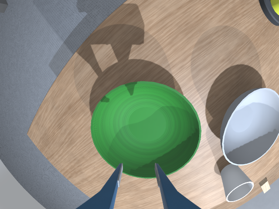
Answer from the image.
Input: What's the distance to the point at (237,5) from the camera position? Round it.
Output: It's roughly 16 centimetres from the lens.
Input: Tell me the distance from the camera to the bowl at (145,128). Round it.
Output: Its depth is about 25 centimetres.
Input: How far does the block at (265,185) sit from the cup at (234,181)? Round it.
Output: The distance is about 26 centimetres.
Input: Can you tell how far the cup at (234,181) is from the camera? Round it.
Output: About 20 centimetres.
Input: Compute the norm of the vector from the bowl at (145,128) to the point at (133,22). Round it.
Output: It's about 20 centimetres.
